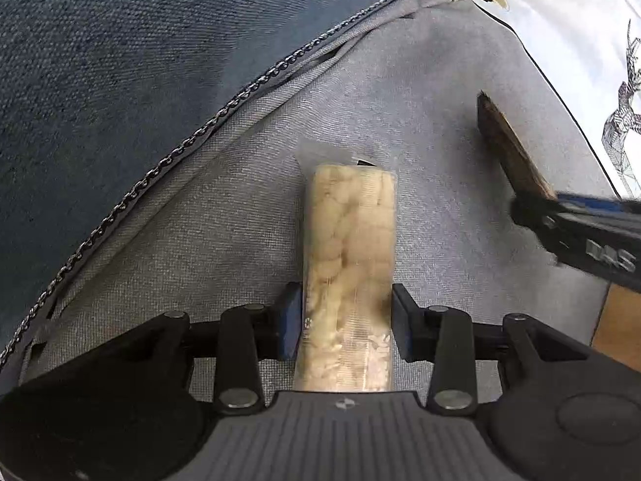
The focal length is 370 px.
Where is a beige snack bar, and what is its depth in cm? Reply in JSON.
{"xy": [351, 215], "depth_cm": 14.6}
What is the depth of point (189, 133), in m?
0.13
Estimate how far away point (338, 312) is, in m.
0.13
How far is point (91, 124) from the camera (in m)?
0.07
